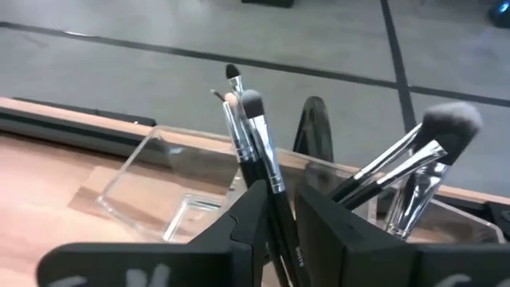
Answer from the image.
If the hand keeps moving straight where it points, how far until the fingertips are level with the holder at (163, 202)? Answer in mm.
Around 80 mm to go.

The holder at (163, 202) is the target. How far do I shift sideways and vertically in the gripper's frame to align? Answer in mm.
Move the gripper 84 mm to the left and 59 mm down.

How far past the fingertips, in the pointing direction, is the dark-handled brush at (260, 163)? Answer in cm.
1.5 cm or so.

